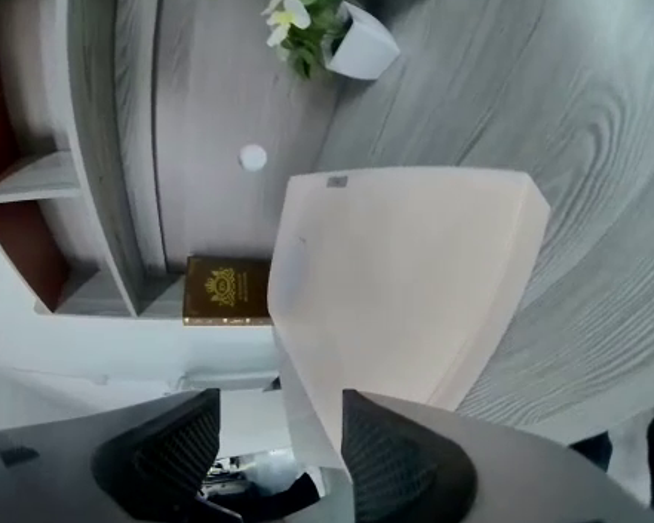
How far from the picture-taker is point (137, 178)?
0.912ft

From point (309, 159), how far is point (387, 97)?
189 mm

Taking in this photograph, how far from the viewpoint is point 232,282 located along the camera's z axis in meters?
0.46

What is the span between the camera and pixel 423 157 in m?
0.20

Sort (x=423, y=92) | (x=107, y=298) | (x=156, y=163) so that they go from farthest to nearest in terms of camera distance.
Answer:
(x=107, y=298) > (x=156, y=163) > (x=423, y=92)

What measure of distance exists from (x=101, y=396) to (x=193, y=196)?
221.4 centimetres

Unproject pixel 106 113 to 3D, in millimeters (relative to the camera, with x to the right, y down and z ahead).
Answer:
(-266, -203, 174)

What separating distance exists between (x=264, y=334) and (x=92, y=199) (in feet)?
2.64

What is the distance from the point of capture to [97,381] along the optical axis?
801 millimetres

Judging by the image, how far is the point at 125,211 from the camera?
0.934 ft

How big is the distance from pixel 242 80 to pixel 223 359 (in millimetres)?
1124

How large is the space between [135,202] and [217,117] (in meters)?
0.21

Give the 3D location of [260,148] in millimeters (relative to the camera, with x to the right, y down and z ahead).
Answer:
(-105, -192, 349)

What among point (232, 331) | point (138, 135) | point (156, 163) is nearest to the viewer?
point (138, 135)

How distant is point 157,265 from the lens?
42.2 cm

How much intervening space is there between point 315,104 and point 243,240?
305mm

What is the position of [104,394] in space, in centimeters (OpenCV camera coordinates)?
(-177.7, 109.2, 108.0)

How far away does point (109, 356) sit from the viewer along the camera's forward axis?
26.68 inches

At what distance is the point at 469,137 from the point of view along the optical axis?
162 mm

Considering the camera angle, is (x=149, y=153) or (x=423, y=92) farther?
(x=149, y=153)

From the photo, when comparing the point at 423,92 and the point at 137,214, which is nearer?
the point at 423,92

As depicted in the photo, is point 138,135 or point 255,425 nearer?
point 138,135

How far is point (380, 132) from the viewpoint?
253mm
